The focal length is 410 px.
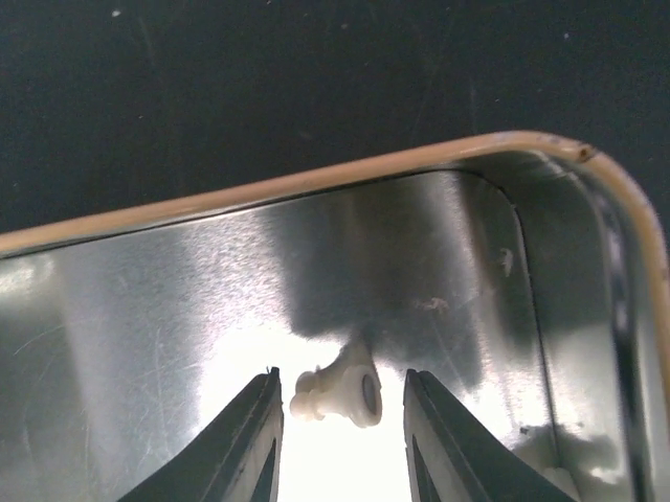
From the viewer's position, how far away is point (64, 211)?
121 millimetres

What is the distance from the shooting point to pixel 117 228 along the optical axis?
0.202ft

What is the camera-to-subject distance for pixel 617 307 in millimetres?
64

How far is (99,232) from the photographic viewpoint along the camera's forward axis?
62mm

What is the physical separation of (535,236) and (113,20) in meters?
0.128

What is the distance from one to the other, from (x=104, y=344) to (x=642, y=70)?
0.534 feet

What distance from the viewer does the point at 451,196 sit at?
10.4cm

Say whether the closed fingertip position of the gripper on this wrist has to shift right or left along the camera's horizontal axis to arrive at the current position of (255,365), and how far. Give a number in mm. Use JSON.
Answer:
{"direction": "left", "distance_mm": 24}

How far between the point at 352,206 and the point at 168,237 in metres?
0.053

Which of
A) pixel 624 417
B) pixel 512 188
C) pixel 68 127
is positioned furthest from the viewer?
pixel 68 127

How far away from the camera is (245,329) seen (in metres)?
0.116

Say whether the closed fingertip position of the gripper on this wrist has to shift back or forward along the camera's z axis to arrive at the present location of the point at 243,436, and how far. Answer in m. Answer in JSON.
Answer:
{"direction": "back", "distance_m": 0.031}

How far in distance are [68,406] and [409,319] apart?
108 mm

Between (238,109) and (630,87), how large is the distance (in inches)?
3.94

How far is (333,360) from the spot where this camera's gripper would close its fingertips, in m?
0.018

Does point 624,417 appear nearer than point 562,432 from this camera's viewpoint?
Yes

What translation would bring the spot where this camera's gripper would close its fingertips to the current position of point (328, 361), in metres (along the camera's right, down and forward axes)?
(-0.003, -0.003, 0.018)

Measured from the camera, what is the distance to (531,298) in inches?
4.10

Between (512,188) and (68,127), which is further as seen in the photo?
(68,127)

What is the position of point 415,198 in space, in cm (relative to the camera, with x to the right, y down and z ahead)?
(2.2, -1.4, 10.6)

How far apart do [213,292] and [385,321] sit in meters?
0.049

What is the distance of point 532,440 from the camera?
0.354 feet

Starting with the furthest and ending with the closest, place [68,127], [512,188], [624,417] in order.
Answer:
1. [68,127]
2. [512,188]
3. [624,417]

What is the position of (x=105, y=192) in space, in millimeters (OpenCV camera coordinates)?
(-66, -17, 119)

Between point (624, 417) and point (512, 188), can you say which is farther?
point (512, 188)

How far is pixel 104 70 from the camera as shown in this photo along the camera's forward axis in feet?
0.380

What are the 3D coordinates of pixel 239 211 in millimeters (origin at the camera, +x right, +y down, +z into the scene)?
(-25, -11, 112)
